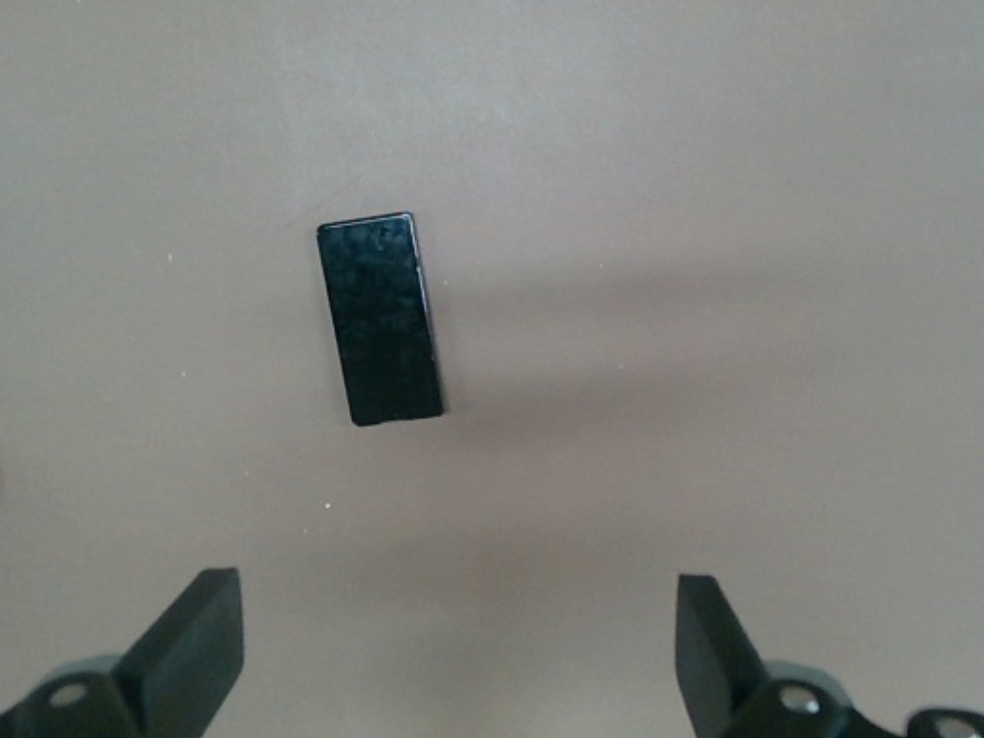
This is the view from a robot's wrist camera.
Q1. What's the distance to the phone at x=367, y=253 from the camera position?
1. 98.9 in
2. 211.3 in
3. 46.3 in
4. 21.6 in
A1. 4.

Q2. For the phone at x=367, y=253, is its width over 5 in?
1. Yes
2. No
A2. 2.

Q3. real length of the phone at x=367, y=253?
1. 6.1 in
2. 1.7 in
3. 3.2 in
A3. 1.

